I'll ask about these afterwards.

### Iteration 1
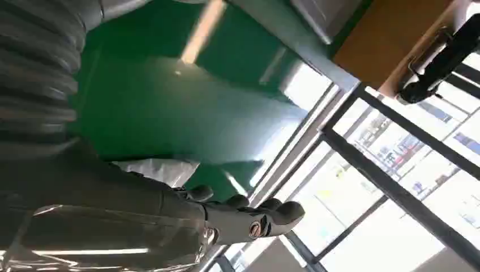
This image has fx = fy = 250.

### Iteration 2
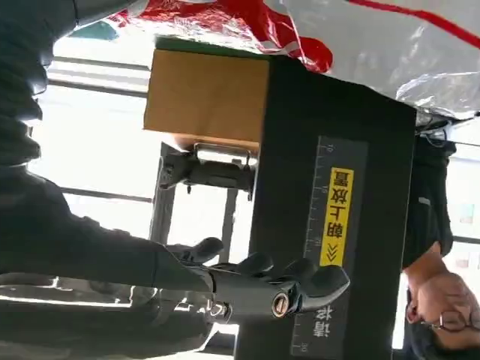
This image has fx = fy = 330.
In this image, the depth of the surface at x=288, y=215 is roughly 37.5 centimeters.
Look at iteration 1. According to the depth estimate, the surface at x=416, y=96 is 56.0 centimeters from the camera.
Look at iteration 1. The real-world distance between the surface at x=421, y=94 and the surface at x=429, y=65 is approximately 6.6 centimeters.
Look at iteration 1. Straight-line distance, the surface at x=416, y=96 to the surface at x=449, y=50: 11.3 centimeters.
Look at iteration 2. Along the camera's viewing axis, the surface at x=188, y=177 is 60.8 centimeters out.
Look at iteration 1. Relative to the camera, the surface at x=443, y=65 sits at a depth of 53.5 centimeters.
